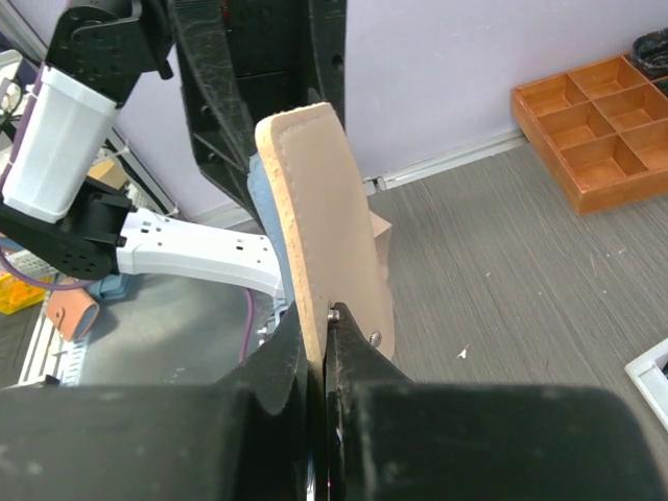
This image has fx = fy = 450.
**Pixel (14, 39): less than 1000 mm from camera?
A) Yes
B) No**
A

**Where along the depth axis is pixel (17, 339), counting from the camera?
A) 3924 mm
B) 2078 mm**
B

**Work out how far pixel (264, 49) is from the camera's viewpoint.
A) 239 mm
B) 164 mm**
A

